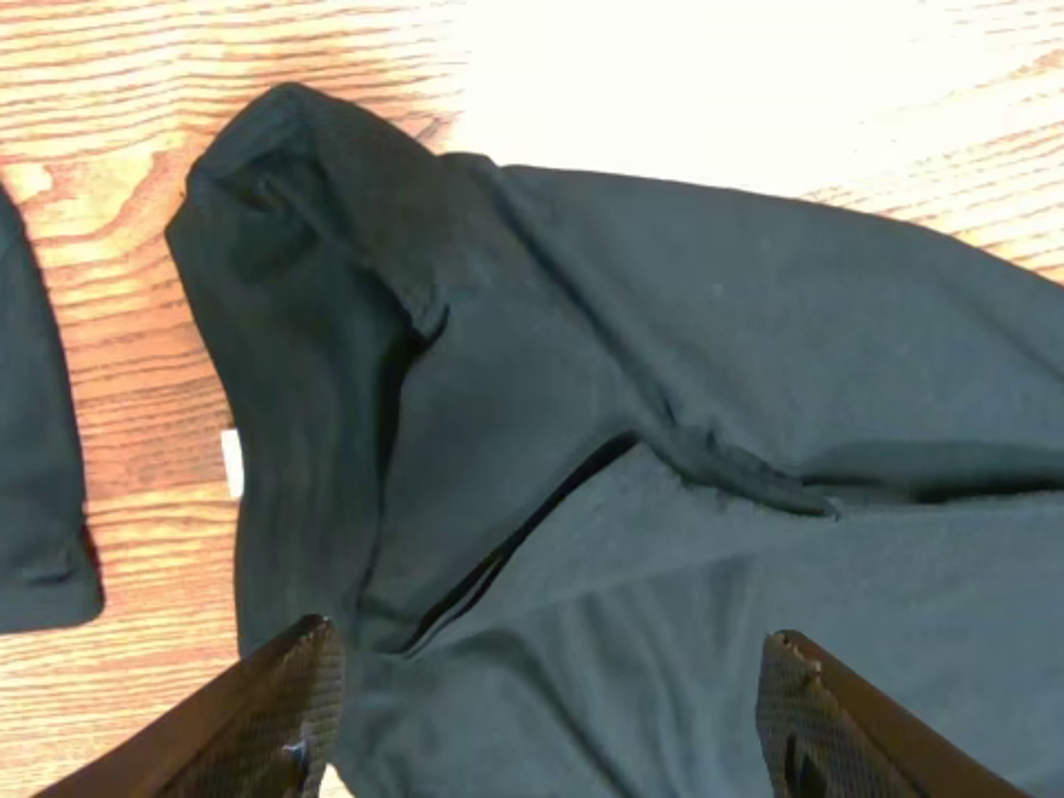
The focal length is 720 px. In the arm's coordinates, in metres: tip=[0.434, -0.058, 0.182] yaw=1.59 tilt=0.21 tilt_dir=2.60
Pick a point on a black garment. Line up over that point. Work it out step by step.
Black garment: at (659, 420)
Spot straight below the gripper: (499, 352)
Offset right in the image ≈ 0.063 m
Offset up in the image ≈ -0.029 m
Image right, in the arm's axes = (cos(yaw), sin(yaw)) = (cos(1.59), sin(1.59)) = (-0.019, 1.000)
Image up, in the arm's axes = (-sin(yaw), cos(yaw)) = (-1.000, -0.019)
Move = offset right * image right + offset up * image up = 0.063 * (-0.019, 1.000) + (-0.029) * (-1.000, -0.019) = (0.028, 0.064) m
Goal = tip + move = (0.434, -0.058) + (0.028, 0.064) = (0.462, 0.006) m
Length of the move = sqrt(0.028^2 + 0.064^2) = 0.070 m
Already lined up (within 0.02 m)? 0.070 >= 0.02, so no
